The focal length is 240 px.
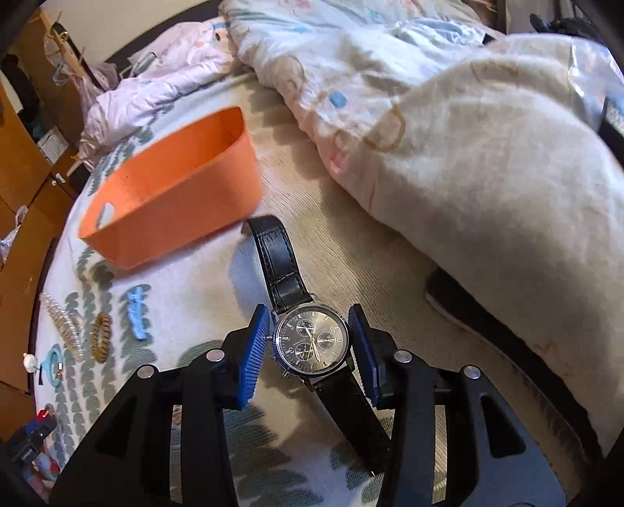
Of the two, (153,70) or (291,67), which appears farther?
(153,70)

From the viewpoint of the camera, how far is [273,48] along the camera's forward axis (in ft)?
1.298

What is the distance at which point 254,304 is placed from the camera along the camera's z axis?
164 mm

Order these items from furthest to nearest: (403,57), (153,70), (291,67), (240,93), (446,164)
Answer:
(153,70)
(240,93)
(291,67)
(403,57)
(446,164)

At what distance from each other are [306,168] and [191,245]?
136mm

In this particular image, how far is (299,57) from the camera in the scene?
0.772 feet

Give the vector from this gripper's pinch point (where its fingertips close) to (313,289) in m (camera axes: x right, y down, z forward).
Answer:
(0.002, -0.010, 0.032)

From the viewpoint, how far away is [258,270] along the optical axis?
179 millimetres

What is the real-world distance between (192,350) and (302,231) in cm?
12.4

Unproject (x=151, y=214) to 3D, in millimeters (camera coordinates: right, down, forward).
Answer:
(-122, -28, 159)

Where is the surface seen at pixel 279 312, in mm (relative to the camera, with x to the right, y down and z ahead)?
(-15, 32, 119)

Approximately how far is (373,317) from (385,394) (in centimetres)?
8.8

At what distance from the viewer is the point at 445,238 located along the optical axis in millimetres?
112

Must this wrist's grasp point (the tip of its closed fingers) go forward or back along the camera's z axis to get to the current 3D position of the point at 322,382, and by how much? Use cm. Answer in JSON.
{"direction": "back", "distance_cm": 2.7}

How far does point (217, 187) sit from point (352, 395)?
0.533 feet

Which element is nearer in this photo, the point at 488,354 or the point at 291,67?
the point at 488,354

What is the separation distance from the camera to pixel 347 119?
18.0 centimetres

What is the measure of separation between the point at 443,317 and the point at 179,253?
0.236 meters

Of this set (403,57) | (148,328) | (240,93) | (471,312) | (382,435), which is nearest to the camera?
(382,435)

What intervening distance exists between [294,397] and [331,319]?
57 millimetres

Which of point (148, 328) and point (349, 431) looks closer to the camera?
point (349, 431)

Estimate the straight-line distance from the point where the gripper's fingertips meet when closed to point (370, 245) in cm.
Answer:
7.1

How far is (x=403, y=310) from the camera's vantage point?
0.146m

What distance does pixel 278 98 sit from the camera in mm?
366

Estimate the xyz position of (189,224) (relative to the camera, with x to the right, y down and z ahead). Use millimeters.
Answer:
(-100, -22, 186)

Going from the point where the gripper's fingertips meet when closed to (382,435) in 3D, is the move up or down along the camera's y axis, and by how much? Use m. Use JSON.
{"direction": "down", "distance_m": 0.048}

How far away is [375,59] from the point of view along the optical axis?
18.4 centimetres
